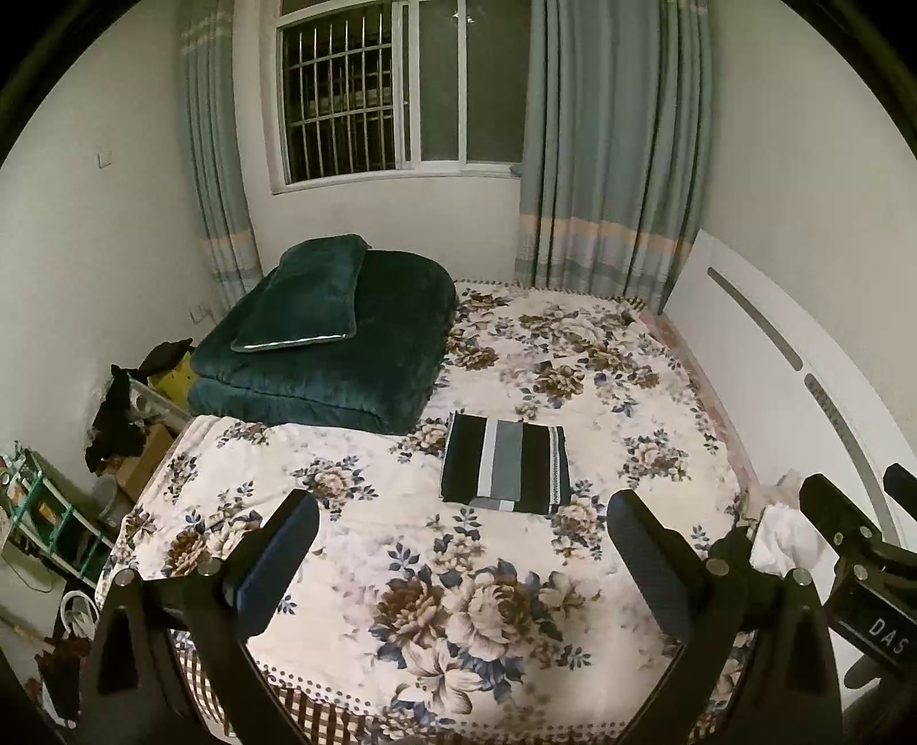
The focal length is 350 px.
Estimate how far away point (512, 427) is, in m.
0.860
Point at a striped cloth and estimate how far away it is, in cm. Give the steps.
Pixel: (510, 466)
Endpoints: (445, 456), (568, 474)
Apparent span = √((568 − 445)² + (474 − 456)²) = 124 px
Real span ≈ 28.6 cm
Distance = focal length × real span ÷ apparent span = 350 × 28.6 ÷ 124 = 80.7 cm
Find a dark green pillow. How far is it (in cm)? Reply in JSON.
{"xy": [304, 306], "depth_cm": 94.3}
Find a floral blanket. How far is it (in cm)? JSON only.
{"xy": [422, 616], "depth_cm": 54.7}
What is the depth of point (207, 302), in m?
1.708
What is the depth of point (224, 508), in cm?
67.9
